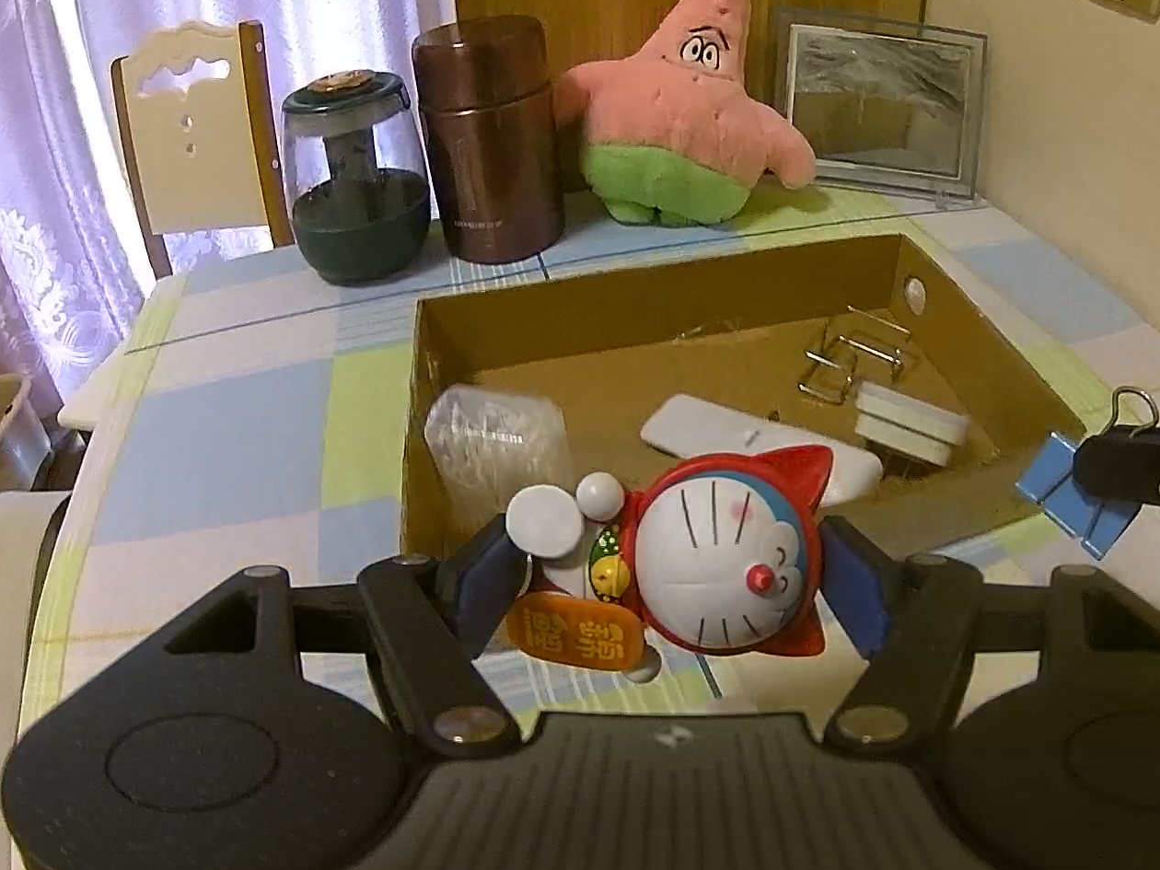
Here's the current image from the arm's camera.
The dark jar at pixel (352, 191) sits 49.5 cm from the camera.
Side to side, the width of the white block at pixel (910, 419) is about 2.9 cm.
When the Doraemon figurine at pixel (718, 559) and the open cardboard box at pixel (1004, 355) are compared by distance to the camera, the closer is the Doraemon figurine.
The clip at pixel (1073, 504) and the Patrick plush at pixel (683, 117) sit about 42.3 cm from each other.
Measured point to point, the brown canister at pixel (494, 145) and the Doraemon figurine at pixel (718, 559) are 45.2 cm apart.
A straight line from the dark jar at pixel (352, 191) to the open cardboard box at pixel (1004, 355) would be 48.4 cm long.
